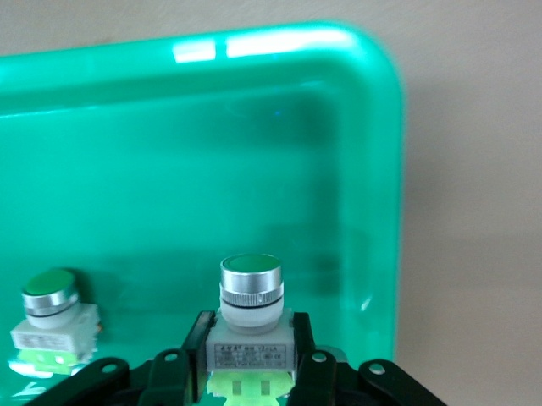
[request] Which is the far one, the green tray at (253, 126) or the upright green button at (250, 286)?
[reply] The green tray.
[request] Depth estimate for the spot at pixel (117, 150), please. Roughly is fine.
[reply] 18 centimeters.
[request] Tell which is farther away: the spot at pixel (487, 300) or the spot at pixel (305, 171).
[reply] The spot at pixel (487, 300).
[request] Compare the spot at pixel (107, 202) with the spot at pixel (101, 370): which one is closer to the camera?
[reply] The spot at pixel (101, 370).
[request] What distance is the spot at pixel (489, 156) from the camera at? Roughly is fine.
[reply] 18 centimeters.
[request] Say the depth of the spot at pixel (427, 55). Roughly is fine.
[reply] 16 centimeters.
